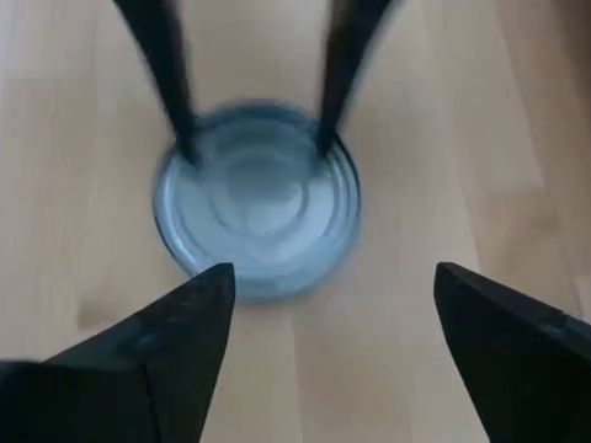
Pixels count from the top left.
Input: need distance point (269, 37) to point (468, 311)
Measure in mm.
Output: Around 201 mm
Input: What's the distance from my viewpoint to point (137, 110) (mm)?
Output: Around 213 mm
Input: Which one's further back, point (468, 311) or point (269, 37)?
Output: Point (269, 37)
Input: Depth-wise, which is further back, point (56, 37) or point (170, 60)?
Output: Point (56, 37)
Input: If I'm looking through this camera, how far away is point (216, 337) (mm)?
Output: Around 90 mm
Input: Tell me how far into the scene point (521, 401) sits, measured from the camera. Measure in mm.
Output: Around 72 mm
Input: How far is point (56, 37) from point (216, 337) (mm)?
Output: Around 219 mm
